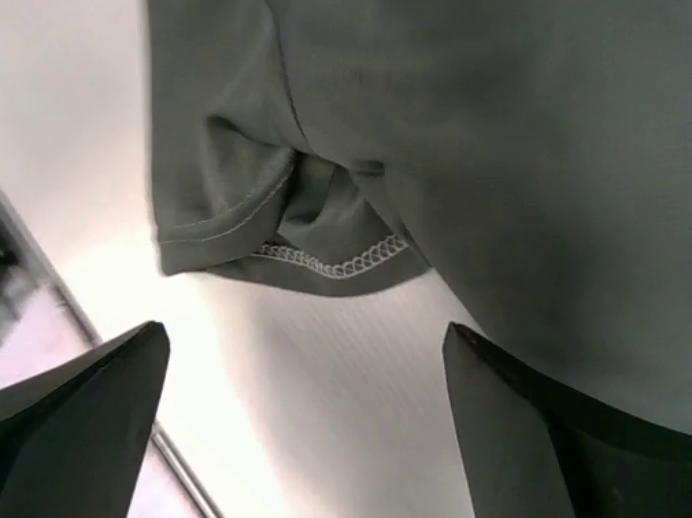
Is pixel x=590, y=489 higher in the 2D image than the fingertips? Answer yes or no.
no
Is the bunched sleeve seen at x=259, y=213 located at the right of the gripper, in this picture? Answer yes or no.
no
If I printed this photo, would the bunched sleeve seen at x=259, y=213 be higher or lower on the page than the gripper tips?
higher
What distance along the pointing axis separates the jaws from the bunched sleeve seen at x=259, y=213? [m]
0.050 meters
